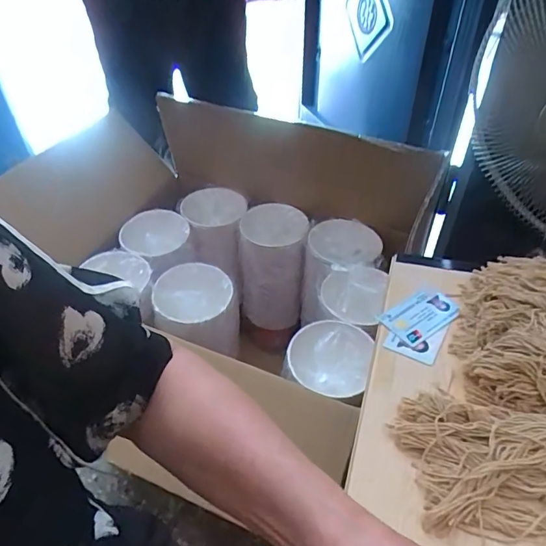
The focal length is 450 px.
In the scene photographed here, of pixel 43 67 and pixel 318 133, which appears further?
pixel 43 67

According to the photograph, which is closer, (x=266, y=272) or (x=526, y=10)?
(x=526, y=10)

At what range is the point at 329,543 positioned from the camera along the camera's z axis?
211 mm

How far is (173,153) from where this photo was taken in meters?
1.247

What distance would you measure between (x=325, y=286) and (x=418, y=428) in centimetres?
60.8

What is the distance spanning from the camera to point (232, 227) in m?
1.130

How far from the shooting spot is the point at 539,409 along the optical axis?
40.6 cm

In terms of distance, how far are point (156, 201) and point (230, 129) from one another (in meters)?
0.401

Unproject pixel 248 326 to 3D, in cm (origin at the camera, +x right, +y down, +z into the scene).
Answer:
(-7.1, 15.5, 130.0)

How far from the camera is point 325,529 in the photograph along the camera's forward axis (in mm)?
215

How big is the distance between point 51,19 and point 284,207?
2.601ft

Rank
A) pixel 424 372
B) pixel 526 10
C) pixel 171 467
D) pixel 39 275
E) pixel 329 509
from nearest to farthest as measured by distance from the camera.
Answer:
pixel 329 509 < pixel 39 275 < pixel 171 467 < pixel 424 372 < pixel 526 10

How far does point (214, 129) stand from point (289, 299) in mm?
476

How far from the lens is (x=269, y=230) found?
109.1 cm

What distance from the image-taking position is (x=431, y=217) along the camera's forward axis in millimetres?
1071

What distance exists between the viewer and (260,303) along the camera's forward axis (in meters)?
1.235

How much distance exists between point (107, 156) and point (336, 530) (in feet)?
4.351

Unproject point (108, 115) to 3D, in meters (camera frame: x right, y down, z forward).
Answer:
(-0.463, -0.443, 1.261)

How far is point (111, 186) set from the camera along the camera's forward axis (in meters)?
1.389

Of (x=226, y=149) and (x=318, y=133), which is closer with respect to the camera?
(x=318, y=133)

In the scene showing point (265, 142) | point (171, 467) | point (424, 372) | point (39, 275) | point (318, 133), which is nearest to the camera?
point (39, 275)

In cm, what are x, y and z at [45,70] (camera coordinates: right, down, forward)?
(-64.9, -57.8, 128.1)
